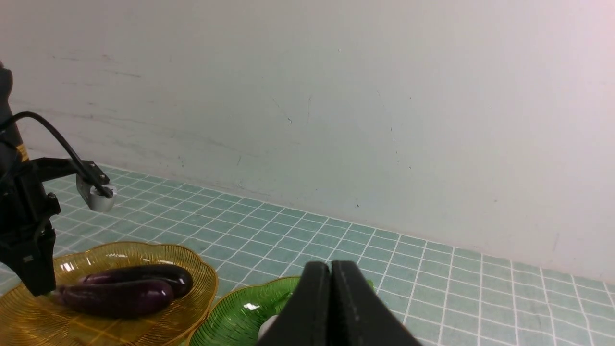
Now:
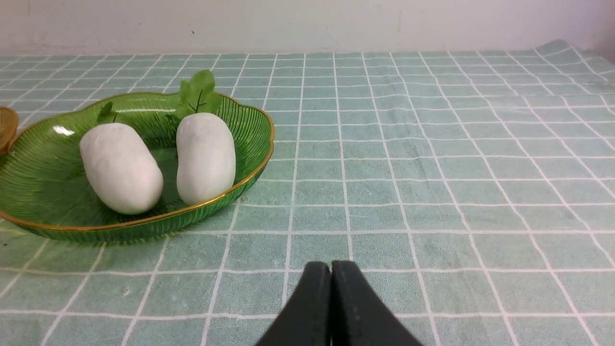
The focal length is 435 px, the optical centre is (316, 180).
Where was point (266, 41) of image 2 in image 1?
[419, 227]
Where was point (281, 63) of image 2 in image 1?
[429, 254]
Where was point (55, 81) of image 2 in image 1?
[243, 228]
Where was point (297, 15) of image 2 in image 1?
[454, 214]
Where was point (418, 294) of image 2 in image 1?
out of view
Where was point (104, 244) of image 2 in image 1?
out of view
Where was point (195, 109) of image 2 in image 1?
hidden
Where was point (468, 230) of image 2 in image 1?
out of view
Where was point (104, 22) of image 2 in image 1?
[290, 182]
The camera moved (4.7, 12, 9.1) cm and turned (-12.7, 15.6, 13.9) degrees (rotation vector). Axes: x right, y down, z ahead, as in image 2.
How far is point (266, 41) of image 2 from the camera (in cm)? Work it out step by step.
In image 1: (419, 227)
Lens distortion: small
Without the rotation = (419, 227) rotated by (12.7, -15.6, -13.9) degrees = (296, 119)
Shift in y = 119 − 41 = 78 px
Pixels from centre = 119 − 180 = -61 px
Depth = (focal length × move down − pixels from centre × move ahead) ÷ shift = (435 × 12 − (-61) × 9.1) ÷ 78 = (5220 − (-555.1)) ÷ 78 = 5775.1 ÷ 78 = 74.0 cm
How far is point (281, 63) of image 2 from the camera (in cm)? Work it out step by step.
In image 1: (429, 254)
Lens distortion: small
Without the rotation = (429, 254) rotated by (12.7, -15.6, -13.9) degrees = (311, 142)
Shift in y = 142 − 63 = 79 px
Pixels from centre = 142 − 180 = -38 px
Depth = (focal length × move down − pixels from centre × move ahead) ÷ shift = (435 × 12 − (-38) × 9.1) ÷ 79 = (5220 − (-345.8)) ÷ 79 = 5565.8 ÷ 79 = 70.5 cm
